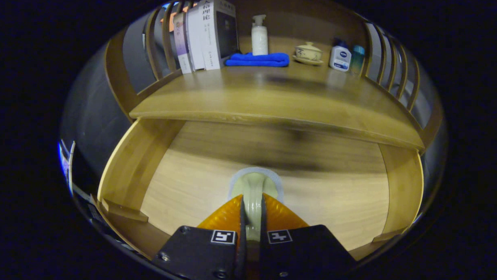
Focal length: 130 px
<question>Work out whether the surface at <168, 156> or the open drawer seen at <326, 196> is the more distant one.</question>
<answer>The surface at <168, 156>.</answer>
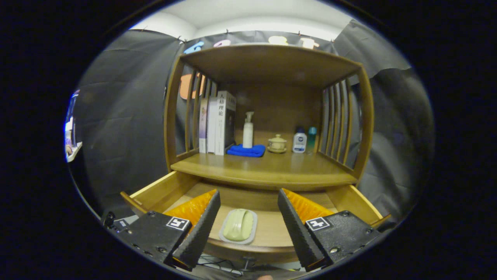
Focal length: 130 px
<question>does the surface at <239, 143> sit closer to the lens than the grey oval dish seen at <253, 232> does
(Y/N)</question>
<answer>N.</answer>
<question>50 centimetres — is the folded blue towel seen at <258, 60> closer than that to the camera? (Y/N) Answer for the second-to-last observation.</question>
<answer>Y.</answer>
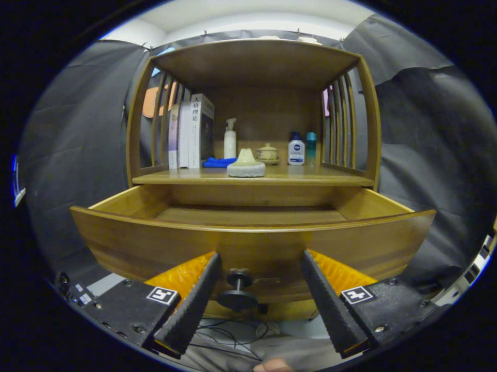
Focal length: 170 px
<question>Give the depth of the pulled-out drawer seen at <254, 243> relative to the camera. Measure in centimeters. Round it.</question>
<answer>13 centimetres.</answer>
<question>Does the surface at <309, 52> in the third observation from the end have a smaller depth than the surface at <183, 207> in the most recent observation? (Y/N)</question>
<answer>Y.</answer>
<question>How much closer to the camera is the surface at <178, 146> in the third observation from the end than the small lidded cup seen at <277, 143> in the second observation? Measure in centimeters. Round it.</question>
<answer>27 centimetres.</answer>
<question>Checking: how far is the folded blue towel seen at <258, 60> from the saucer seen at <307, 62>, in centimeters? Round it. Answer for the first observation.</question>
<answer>14 centimetres.</answer>
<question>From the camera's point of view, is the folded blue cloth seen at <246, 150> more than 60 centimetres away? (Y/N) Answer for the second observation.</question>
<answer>N.</answer>
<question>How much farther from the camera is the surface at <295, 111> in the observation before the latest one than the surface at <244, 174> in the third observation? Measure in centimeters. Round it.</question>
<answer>26 centimetres.</answer>
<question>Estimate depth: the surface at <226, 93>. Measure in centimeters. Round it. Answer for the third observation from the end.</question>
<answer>14 centimetres.</answer>
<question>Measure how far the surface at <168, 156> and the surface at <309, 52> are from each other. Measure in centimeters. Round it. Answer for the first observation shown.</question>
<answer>43 centimetres.</answer>
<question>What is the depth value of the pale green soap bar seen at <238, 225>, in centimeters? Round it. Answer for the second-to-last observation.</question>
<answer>21 centimetres.</answer>
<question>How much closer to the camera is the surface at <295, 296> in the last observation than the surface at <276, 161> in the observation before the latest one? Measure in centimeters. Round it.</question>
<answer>27 centimetres.</answer>
